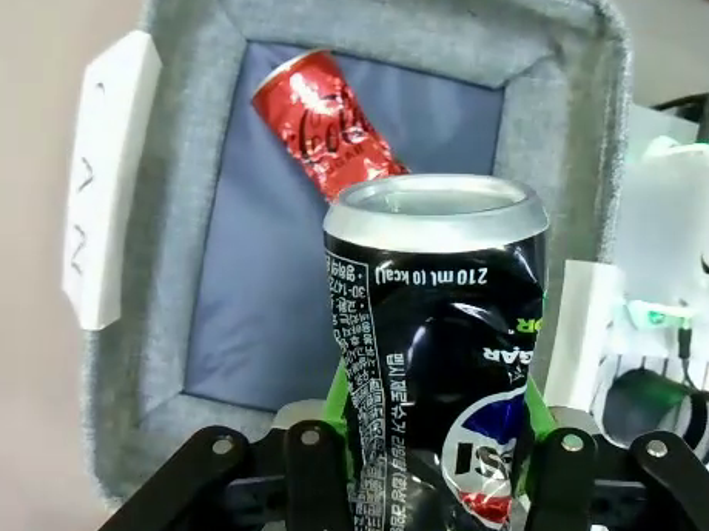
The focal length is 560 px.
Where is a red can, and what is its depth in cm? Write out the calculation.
Pixel: (307, 103)
Opposite edges: (290, 153), (360, 108)
Apparent size = √((360 − 290)² + (153 − 108)²) = 83 px
Actual size ≈ 4.2 cm
Depth = focal length × actual size ÷ apparent size = 560 × 4.2 ÷ 83 = 28.3 cm
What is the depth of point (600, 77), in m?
0.27
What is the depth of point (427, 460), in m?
0.11
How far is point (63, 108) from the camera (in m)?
0.30
